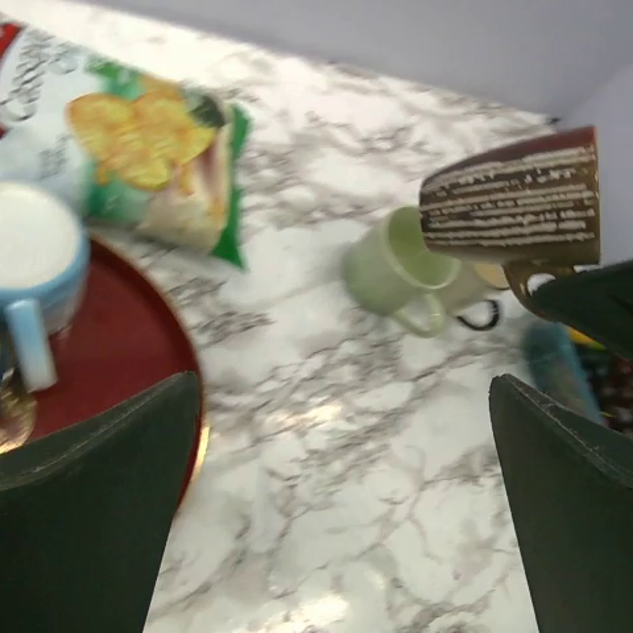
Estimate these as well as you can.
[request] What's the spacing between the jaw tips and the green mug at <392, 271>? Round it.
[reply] 13 inches
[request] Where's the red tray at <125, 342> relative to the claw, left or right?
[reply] Left
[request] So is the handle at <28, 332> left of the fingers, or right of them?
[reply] Left
